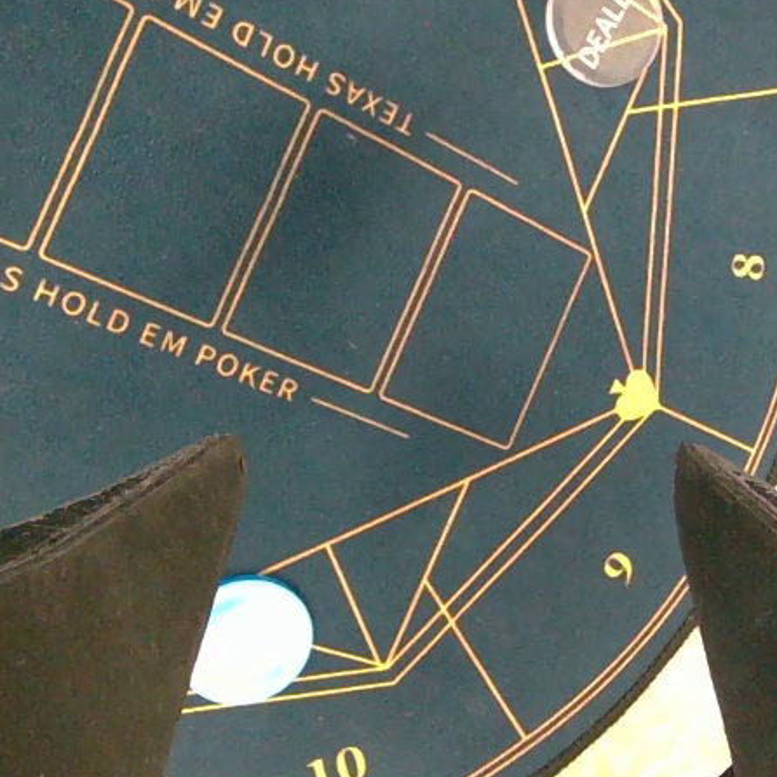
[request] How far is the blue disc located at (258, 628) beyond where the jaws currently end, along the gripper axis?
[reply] 2.2 centimetres
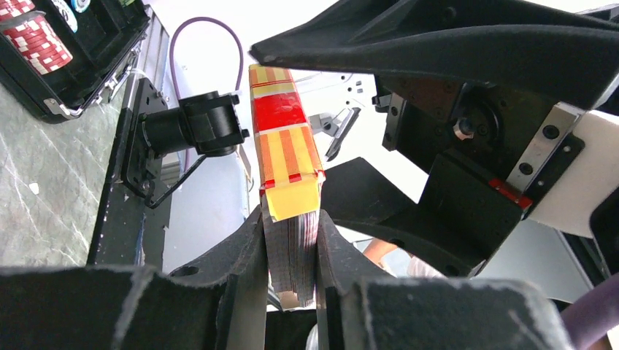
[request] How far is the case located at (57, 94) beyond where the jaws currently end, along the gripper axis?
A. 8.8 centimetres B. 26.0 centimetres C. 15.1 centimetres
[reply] C
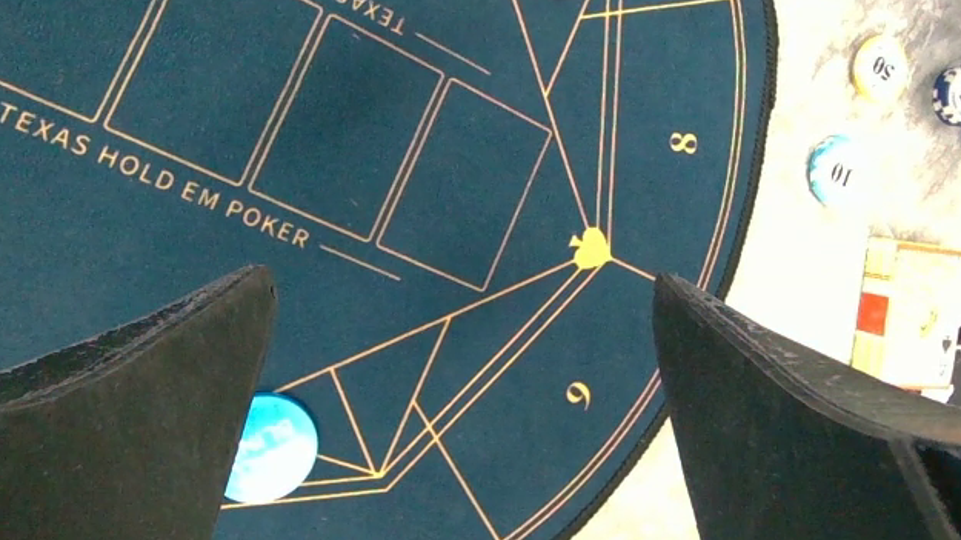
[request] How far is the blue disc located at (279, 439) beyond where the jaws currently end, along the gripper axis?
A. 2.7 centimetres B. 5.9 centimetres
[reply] A
